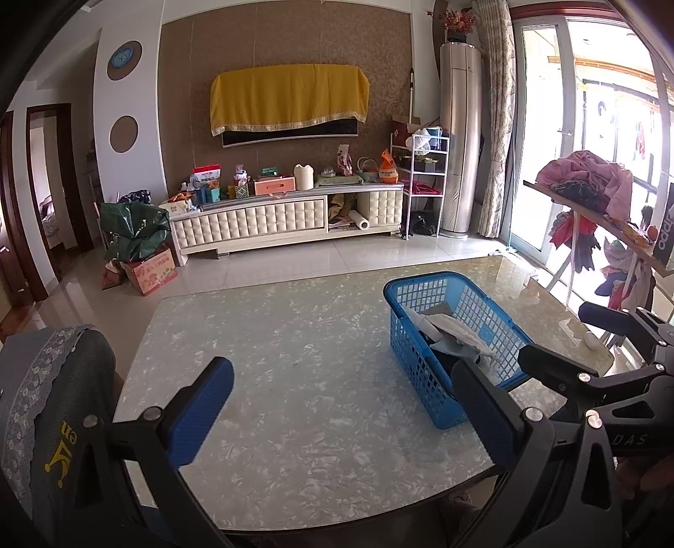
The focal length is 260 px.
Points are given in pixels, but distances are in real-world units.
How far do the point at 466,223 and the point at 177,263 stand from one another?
2.257m

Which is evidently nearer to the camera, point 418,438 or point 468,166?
point 418,438

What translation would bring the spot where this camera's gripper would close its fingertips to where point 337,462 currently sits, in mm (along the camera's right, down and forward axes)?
(-4, 207, 155)

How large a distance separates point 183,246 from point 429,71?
2.317 meters

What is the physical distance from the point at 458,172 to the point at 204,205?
5.970 ft

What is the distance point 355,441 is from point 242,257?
153.3 cm

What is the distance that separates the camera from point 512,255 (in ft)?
5.554

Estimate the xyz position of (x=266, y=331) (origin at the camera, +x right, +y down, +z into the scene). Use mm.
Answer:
(-151, 101, 502)

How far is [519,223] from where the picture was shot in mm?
1749

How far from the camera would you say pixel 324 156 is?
5.735ft

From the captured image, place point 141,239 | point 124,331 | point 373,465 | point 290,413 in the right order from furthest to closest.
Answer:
point 141,239, point 124,331, point 290,413, point 373,465

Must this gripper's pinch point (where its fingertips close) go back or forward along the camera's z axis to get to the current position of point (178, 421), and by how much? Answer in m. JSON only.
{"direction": "back", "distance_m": 0.074}

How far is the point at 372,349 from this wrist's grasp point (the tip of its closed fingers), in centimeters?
35.1

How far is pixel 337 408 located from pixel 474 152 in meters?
1.990

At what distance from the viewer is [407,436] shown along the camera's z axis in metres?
0.314

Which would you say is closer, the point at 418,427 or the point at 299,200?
the point at 418,427

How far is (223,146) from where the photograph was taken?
58.66 inches

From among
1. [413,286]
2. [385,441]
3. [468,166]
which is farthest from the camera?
[468,166]

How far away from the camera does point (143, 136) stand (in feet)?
4.119

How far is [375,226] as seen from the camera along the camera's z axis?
183.4 centimetres

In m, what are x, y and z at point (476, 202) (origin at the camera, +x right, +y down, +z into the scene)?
(1.167, -0.680, 1.926)

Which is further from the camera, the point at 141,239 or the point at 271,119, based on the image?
the point at 271,119

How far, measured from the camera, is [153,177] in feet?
4.751

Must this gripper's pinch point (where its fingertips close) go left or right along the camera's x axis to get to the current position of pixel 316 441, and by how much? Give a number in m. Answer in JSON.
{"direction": "left", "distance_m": 0.034}

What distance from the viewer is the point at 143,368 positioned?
39.0 centimetres

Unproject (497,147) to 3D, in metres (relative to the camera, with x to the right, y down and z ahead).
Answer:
(1.214, -1.037, 1.521)

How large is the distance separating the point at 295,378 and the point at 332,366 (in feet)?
0.223
